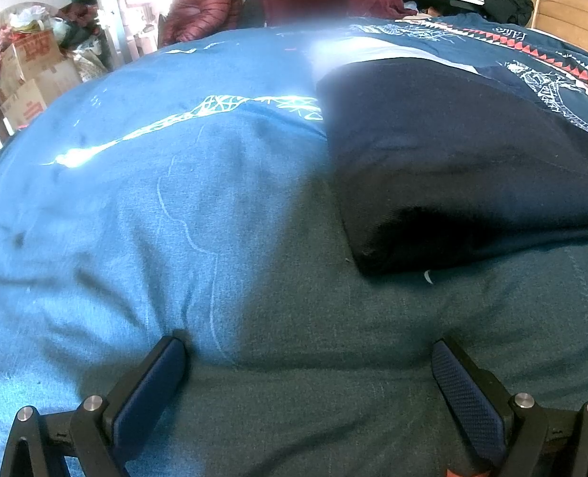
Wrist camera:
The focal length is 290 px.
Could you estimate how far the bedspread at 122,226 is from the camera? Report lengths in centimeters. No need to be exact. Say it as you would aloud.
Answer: fourteen centimetres
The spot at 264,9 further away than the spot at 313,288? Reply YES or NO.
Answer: YES
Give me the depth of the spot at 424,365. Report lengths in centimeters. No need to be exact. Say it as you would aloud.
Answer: eight centimetres
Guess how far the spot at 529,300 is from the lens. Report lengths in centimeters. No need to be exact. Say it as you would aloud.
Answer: eight centimetres
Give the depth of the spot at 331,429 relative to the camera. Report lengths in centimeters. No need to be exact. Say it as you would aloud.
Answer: seven centimetres
